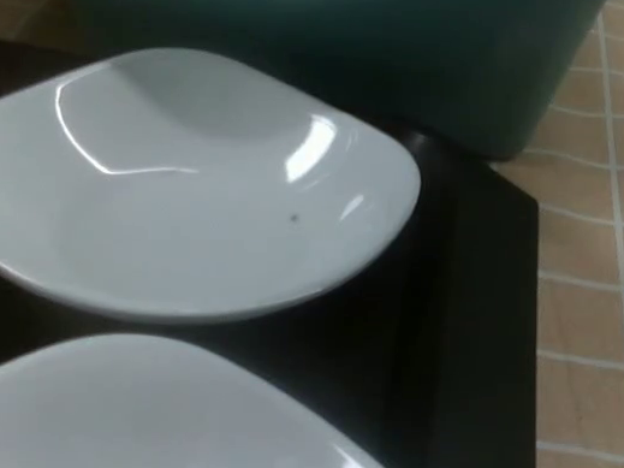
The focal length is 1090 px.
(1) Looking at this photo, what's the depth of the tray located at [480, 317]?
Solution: 297mm
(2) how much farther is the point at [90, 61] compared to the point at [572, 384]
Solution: 69mm
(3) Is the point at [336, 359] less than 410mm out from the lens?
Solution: Yes
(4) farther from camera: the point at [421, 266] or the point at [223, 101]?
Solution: The point at [223, 101]
